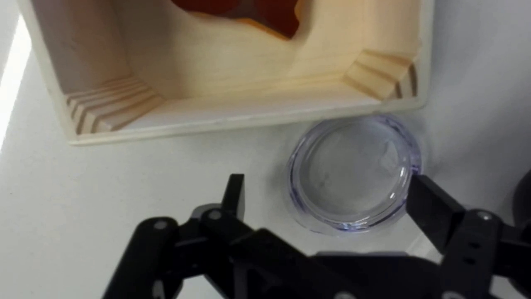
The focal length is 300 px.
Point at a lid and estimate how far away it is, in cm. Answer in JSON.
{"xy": [354, 162], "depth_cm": 18.5}
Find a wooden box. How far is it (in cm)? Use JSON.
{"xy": [157, 72], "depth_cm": 16.2}
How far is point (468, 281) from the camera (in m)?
0.075
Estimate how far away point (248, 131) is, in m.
0.177
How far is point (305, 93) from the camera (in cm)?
14.8
